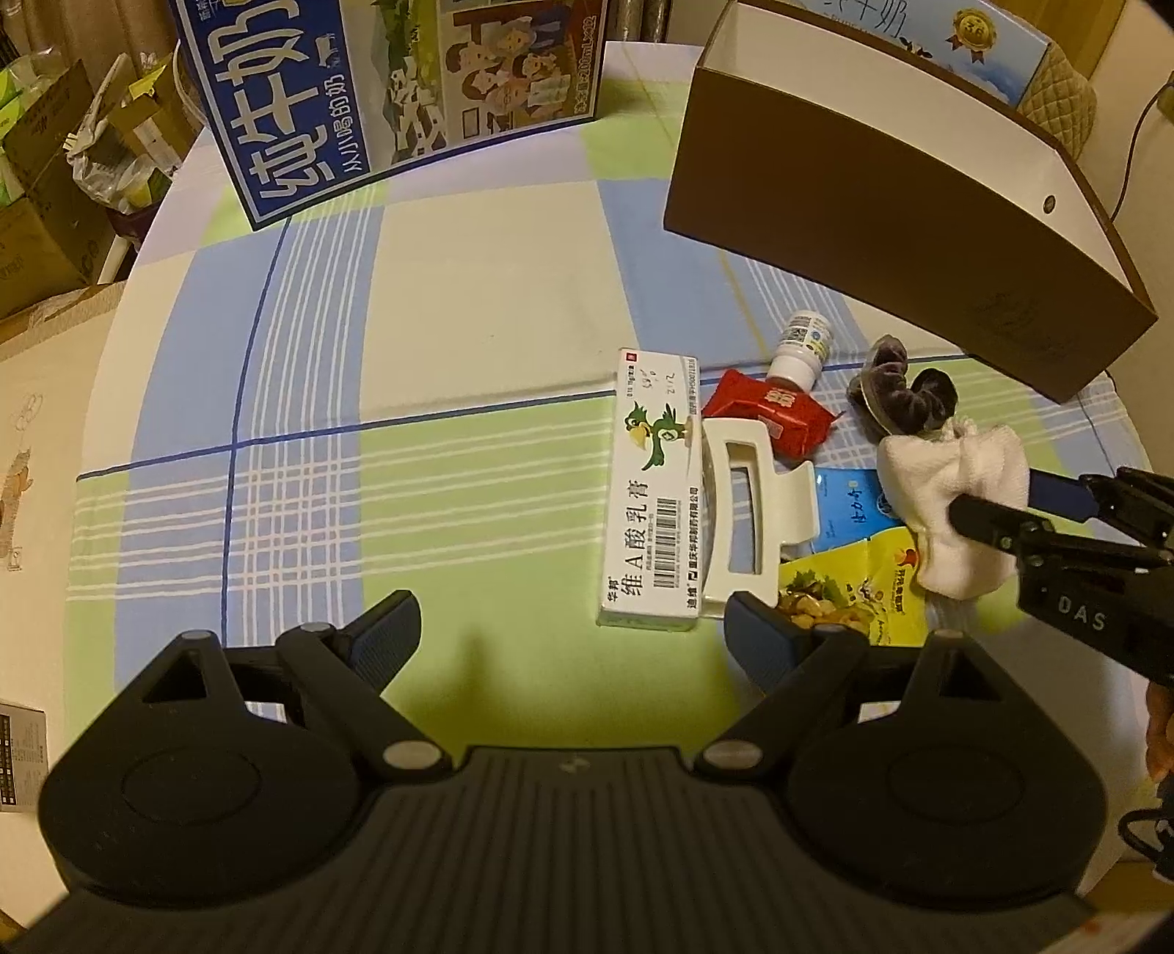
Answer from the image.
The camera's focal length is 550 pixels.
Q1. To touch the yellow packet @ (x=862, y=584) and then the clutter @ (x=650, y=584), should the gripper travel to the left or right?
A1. Left.

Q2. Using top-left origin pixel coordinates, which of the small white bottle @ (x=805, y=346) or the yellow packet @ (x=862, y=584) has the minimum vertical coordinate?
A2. The small white bottle.

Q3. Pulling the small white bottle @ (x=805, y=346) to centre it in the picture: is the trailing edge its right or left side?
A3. Right.

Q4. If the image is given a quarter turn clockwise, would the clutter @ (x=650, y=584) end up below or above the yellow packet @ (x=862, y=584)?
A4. Above.

